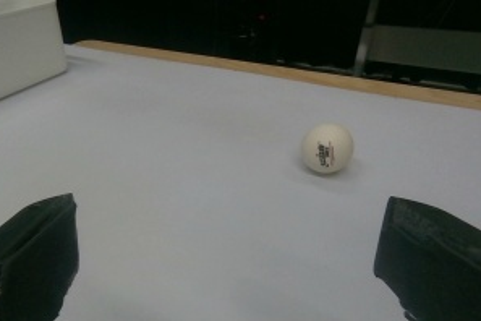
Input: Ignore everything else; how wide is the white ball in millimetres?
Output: Maybe 37mm.
